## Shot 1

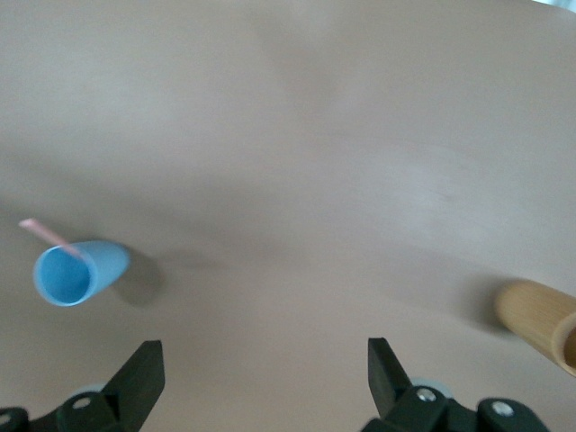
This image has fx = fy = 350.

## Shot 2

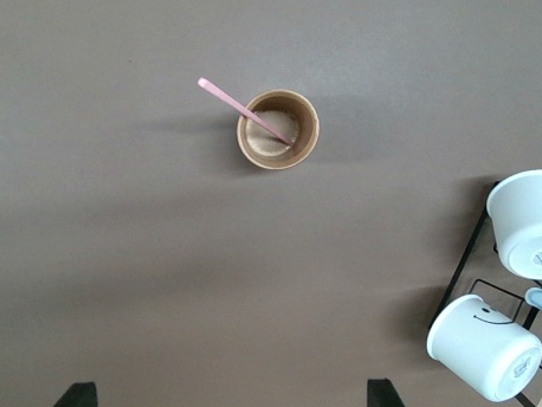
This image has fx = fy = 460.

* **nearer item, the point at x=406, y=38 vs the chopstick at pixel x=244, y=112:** chopstick at pixel x=244, y=112
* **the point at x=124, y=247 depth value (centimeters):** 60
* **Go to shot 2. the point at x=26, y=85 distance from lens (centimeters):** 56
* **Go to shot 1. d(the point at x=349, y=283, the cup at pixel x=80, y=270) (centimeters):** 38
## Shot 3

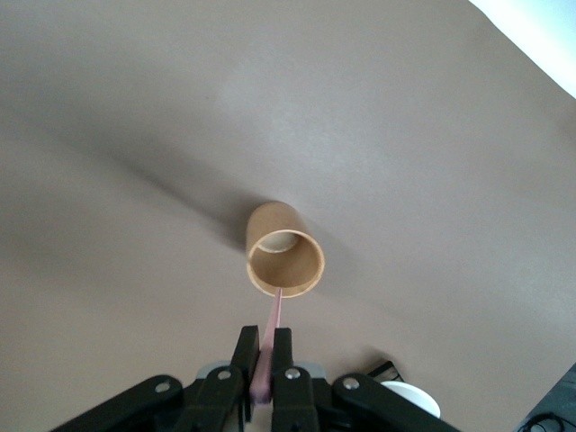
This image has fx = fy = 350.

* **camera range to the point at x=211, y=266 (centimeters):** 49
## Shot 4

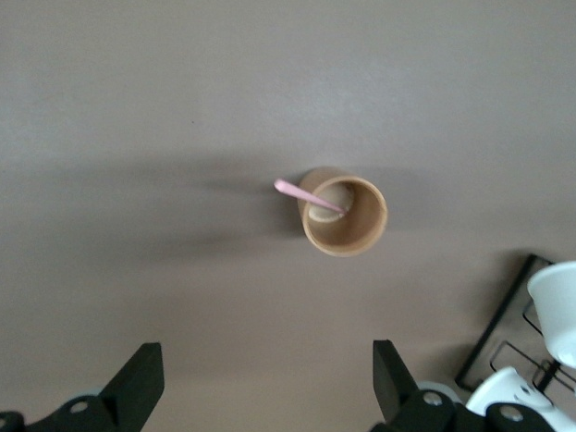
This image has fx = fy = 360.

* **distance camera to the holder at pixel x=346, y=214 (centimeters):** 44
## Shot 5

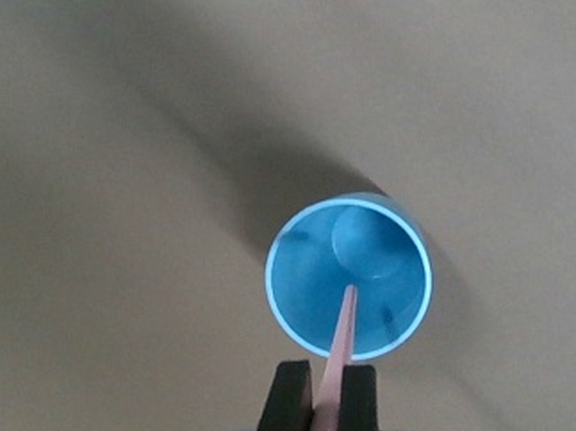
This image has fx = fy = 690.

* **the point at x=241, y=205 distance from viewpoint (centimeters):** 42
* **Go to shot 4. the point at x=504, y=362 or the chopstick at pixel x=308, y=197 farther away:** point at x=504, y=362
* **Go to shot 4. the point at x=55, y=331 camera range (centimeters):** 50
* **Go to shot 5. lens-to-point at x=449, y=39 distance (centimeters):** 38
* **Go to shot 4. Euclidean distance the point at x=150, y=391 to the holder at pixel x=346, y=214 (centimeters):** 34
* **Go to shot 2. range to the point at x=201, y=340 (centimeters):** 62
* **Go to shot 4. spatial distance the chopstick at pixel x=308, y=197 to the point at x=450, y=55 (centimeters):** 27
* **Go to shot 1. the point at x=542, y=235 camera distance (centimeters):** 47
